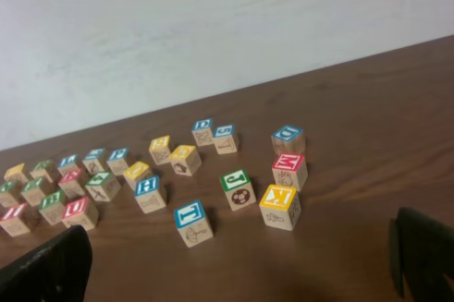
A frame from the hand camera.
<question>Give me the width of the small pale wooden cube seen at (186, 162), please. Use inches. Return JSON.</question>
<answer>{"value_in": 1.7}</answer>
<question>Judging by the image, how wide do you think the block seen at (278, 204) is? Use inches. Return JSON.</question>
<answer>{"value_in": 1.6}</answer>
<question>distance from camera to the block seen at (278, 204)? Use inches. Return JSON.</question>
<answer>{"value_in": 11.4}</answer>
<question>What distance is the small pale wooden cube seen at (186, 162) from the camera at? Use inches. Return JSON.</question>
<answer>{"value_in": 15.9}</answer>
